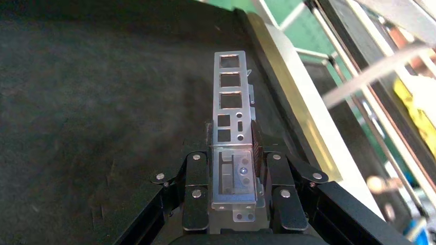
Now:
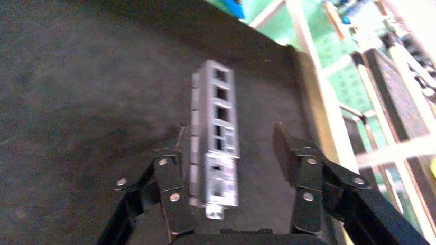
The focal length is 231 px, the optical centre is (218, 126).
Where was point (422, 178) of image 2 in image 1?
[388, 101]
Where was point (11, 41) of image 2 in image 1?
out of view
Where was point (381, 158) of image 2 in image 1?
[346, 92]
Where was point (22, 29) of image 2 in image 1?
out of view
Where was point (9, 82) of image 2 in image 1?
out of view
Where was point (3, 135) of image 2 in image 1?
out of view
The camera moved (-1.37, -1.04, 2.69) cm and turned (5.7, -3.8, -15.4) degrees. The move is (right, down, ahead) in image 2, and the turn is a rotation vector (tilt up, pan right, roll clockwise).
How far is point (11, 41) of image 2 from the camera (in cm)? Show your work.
Same point in image 1: out of view, so can't triangulate
Depth by eye: about 14.2 cm
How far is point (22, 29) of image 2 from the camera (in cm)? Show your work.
Same point in image 1: out of view, so can't triangulate
Depth by eye: about 14.8 cm
